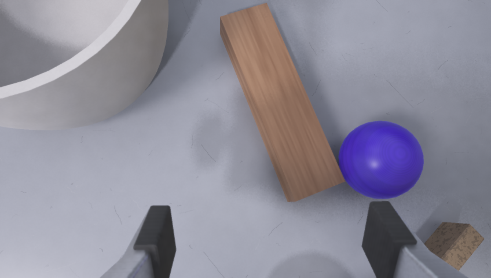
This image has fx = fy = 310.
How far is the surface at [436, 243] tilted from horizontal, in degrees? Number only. 90
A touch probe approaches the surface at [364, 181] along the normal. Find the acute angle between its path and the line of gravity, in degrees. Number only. 63
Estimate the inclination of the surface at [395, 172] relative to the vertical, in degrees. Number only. 65
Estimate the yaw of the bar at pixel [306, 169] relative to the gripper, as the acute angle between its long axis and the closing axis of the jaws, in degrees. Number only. 70
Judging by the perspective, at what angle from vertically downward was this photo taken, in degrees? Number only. 13
